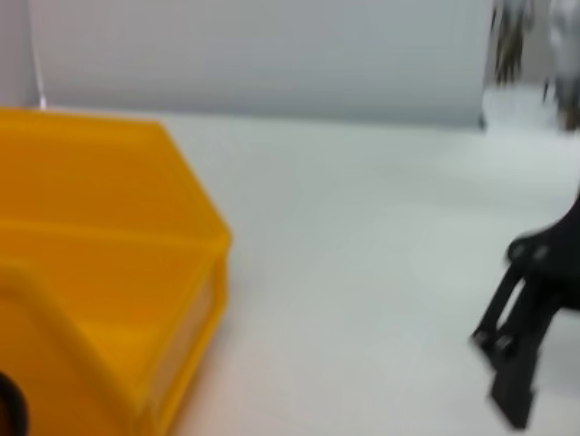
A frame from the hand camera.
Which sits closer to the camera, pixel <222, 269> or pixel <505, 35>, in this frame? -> pixel <222, 269>
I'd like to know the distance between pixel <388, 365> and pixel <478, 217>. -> about 19 centimeters
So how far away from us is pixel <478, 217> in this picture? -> about 60 centimeters
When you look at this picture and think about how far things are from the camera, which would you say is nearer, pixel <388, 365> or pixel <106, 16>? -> pixel <388, 365>
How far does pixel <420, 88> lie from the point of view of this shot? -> about 79 centimeters
